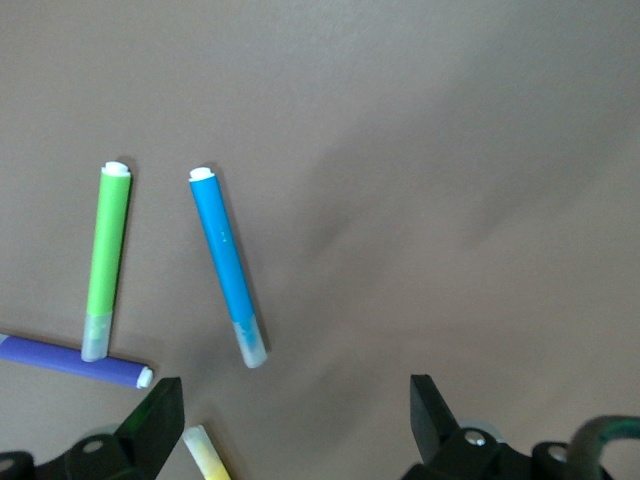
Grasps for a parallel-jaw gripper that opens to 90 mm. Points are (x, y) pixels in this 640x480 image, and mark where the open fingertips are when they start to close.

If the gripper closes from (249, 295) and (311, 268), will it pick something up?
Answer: No

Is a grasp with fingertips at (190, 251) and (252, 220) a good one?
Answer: Yes

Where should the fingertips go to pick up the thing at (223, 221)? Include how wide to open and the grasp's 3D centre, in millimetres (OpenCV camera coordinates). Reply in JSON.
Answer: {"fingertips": [[186, 280], [276, 249]], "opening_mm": 62, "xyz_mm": [-58, 15, 246]}

